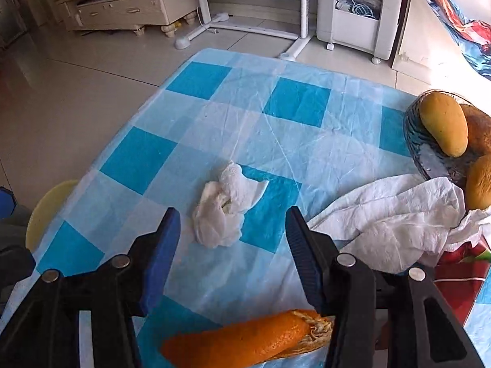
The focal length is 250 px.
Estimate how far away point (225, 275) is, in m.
0.141
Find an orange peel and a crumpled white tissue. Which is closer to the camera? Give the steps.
Orange peel: pixel (245, 346), depth ≈ 9.7 cm
Crumpled white tissue: pixel (221, 213), depth ≈ 15.1 cm
Comparison: 9.7 < 15.1
Closer: orange peel
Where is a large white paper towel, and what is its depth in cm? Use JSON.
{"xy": [394, 217], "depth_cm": 13.9}
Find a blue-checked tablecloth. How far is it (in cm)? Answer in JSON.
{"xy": [294, 100], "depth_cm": 22.6}
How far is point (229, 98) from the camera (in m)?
0.237
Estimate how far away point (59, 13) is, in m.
2.613
